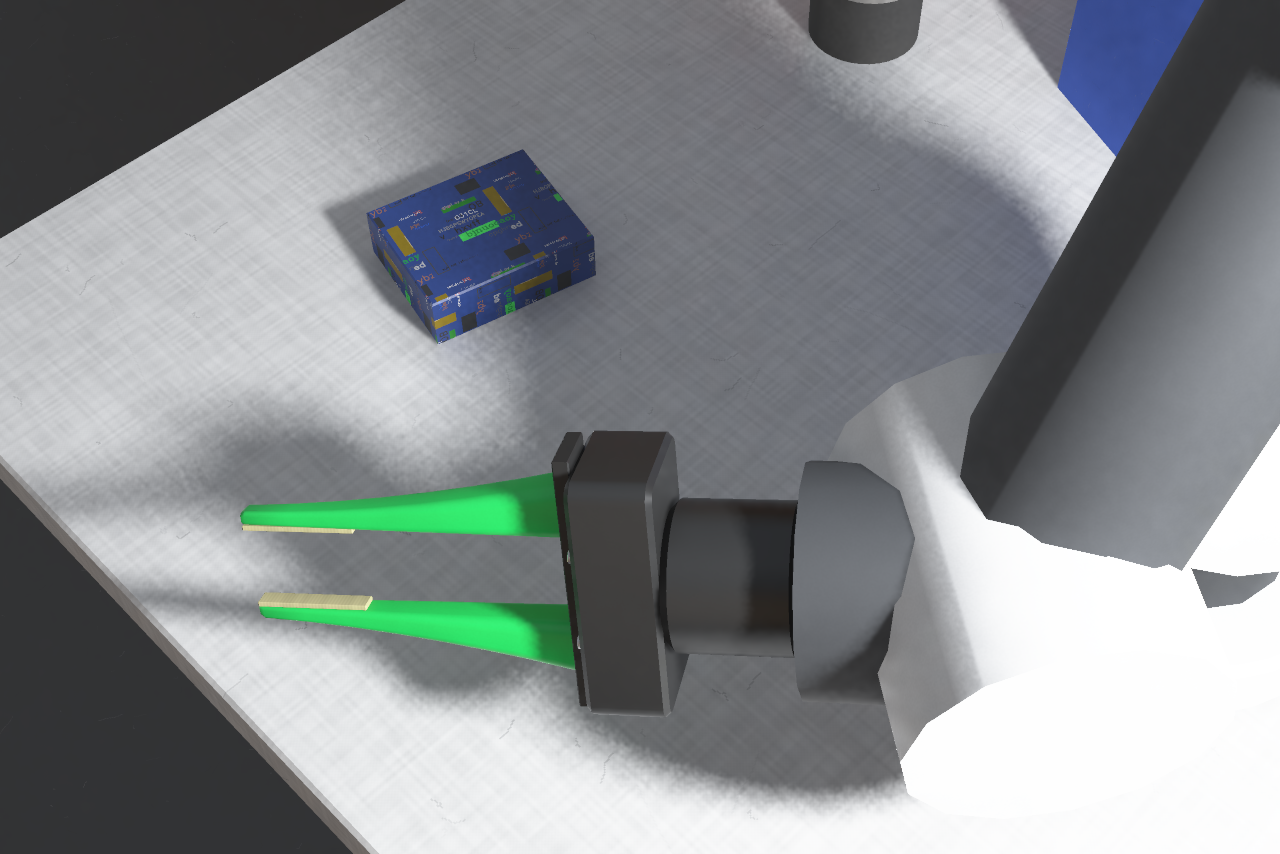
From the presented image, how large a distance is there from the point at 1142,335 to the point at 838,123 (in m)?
0.428

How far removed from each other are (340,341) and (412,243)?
0.187 feet

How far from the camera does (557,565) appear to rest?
0.724 meters

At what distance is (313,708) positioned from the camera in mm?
684

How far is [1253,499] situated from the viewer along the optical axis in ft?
1.890

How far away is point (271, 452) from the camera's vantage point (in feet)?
2.505

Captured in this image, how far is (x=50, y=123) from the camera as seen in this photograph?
1.992 metres

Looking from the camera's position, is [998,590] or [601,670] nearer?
[998,590]

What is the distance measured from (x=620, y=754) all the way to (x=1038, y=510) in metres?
0.225

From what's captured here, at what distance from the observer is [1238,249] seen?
0.466 meters

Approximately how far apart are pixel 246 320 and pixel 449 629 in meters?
0.263

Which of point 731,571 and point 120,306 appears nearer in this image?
point 731,571

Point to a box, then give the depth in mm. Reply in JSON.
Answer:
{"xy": [481, 245], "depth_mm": 802}

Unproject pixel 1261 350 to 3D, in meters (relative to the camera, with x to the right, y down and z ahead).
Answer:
(0.173, -0.021, 0.479)

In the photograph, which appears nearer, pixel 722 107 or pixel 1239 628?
pixel 1239 628

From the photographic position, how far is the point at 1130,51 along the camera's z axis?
0.831 m

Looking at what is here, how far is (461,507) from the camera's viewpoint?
58.8 cm

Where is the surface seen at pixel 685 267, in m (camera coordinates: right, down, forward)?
(0.022, -0.077, 0.830)
